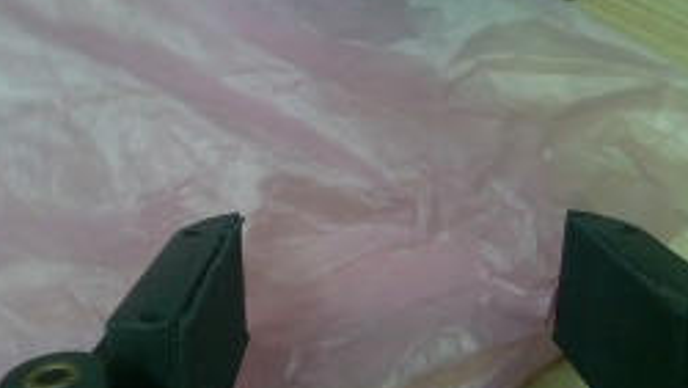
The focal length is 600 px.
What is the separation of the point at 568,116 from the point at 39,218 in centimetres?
9.9

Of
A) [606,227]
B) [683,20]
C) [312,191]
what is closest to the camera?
[606,227]

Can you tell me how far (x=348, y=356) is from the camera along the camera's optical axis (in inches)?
3.52

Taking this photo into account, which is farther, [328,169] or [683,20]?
[683,20]

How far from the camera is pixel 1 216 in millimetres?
108

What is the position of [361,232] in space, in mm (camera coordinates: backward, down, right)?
(-100, 6, 3)

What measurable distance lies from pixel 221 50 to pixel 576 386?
98 mm

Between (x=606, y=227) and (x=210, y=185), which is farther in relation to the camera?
(x=210, y=185)

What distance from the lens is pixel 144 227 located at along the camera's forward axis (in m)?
0.103

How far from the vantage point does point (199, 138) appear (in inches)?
4.56

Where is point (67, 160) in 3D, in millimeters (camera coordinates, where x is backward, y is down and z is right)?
(-115, -6, -53)

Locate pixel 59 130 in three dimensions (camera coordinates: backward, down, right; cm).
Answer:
(-12.1, -1.3, -5.8)

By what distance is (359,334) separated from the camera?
9.1cm

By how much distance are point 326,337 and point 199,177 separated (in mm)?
39

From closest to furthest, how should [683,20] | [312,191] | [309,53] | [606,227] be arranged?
[606,227] → [312,191] → [309,53] → [683,20]

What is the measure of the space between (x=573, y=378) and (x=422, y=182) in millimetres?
42

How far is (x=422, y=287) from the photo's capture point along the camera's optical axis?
9.4cm

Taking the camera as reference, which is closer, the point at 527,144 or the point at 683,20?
the point at 527,144

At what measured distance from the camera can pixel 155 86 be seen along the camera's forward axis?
127 mm

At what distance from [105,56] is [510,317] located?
10.4 cm

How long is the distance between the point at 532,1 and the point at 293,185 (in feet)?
0.243

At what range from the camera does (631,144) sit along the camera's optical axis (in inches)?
4.30

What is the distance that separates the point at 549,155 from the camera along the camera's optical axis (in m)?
0.107
